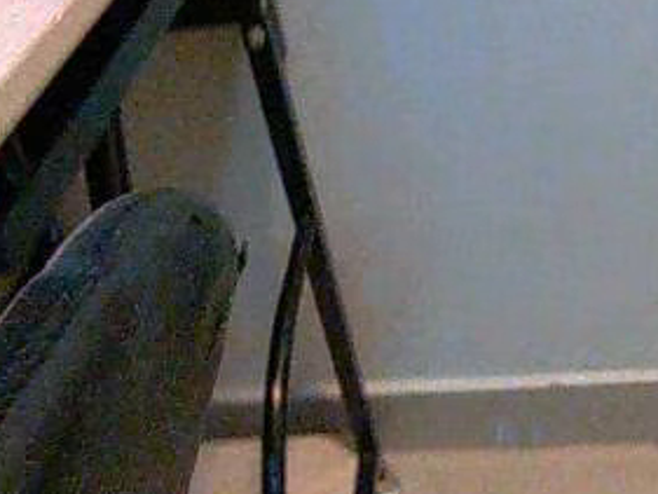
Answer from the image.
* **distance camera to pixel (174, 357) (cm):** 9
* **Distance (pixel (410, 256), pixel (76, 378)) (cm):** 78
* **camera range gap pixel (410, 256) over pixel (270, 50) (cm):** 18
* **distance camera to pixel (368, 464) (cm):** 94
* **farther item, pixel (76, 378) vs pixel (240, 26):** pixel (240, 26)
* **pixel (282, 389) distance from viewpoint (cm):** 68
